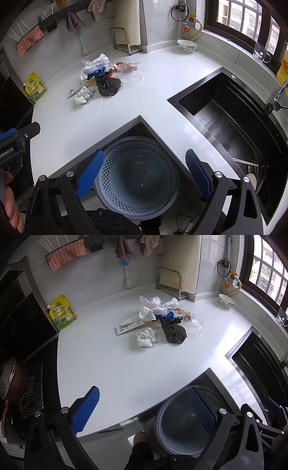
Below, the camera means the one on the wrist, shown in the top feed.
the point at 117,104 distance to camera: 0.341 meters
nearer to lens (the point at 203,65 / the point at 93,165): the point at 93,165
nearer the camera, the black sink at 234,126 or the grey perforated bin at 115,163: the grey perforated bin
depth reading for the bowl at 186,46: 0.451 meters
the point at 219,110 depth estimate: 0.526 meters
distance from camera to the point at 94,130: 0.298 meters
